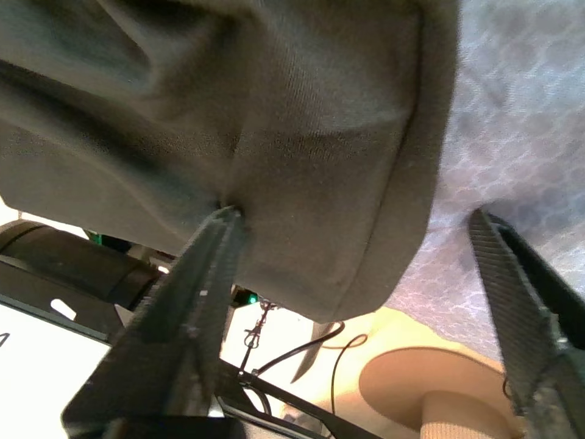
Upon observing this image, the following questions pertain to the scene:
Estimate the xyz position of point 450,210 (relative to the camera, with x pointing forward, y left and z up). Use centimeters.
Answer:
(10.4, -4.3, 0.2)

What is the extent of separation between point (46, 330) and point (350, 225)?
26.3 centimetres

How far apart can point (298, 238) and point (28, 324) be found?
25.1cm

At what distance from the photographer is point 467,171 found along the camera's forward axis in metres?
0.099

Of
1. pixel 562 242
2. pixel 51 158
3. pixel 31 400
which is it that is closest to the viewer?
pixel 562 242

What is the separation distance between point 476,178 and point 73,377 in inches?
10.93

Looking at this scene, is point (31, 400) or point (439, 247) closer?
point (439, 247)

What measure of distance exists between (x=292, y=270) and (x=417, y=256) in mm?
40

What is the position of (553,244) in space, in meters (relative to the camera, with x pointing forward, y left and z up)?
(0.107, -0.075, -0.007)

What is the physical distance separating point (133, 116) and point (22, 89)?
1.41 inches

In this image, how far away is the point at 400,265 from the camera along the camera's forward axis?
0.384 ft

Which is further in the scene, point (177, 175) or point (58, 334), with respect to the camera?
point (58, 334)

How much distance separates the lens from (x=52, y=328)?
0.286m

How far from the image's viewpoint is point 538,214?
0.104 metres

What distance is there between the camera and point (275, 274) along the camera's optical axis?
13.4 cm

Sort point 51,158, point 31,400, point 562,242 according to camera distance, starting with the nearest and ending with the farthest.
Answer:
point 562,242
point 51,158
point 31,400

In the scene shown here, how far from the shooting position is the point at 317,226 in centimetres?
11.6

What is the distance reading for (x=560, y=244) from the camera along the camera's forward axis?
106 millimetres

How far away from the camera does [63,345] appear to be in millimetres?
280

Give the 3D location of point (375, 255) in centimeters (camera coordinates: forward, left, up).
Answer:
(11.8, -2.5, -1.1)

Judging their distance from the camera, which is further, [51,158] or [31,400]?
[31,400]

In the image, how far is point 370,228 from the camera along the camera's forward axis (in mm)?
111

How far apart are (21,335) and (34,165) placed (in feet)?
0.586
